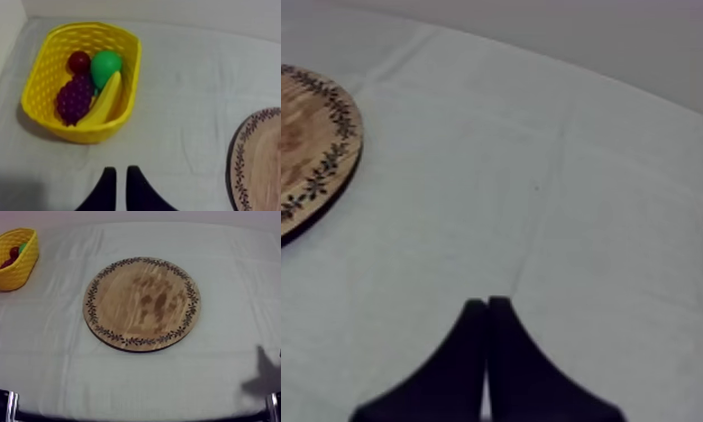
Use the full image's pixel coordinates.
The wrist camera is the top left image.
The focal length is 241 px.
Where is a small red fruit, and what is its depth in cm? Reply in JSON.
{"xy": [79, 61], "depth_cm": 48.4}
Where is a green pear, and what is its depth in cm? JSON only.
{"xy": [106, 65], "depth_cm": 46.0}
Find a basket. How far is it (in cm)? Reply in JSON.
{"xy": [87, 29], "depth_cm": 46.6}
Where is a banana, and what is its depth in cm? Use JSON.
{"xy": [106, 102], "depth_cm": 44.2}
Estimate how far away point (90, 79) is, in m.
0.48
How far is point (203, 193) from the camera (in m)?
0.40
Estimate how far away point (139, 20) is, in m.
0.62
